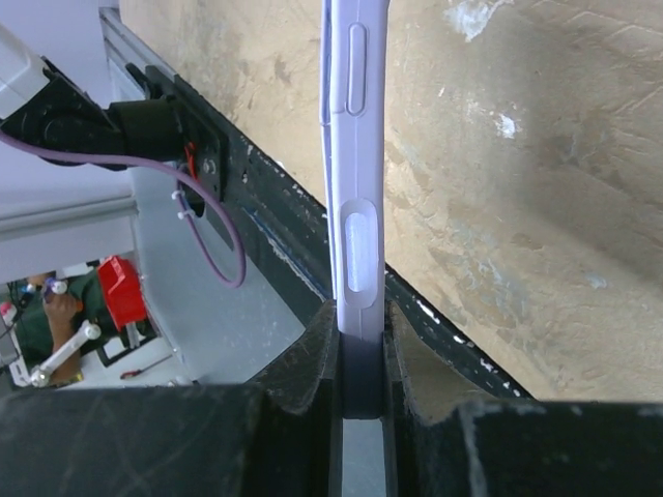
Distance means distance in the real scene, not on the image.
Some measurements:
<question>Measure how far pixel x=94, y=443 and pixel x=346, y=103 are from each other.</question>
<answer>approximately 8.4 cm</answer>
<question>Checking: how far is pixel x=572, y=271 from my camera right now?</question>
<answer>approximately 17.2 cm</answer>
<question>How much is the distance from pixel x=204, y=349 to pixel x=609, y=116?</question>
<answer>approximately 63.6 cm</answer>
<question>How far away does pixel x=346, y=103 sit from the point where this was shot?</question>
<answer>approximately 10.0 cm</answer>
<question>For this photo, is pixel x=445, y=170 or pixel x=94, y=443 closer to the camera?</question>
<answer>pixel x=94, y=443</answer>
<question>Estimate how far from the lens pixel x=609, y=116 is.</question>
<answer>approximately 14.6 cm</answer>
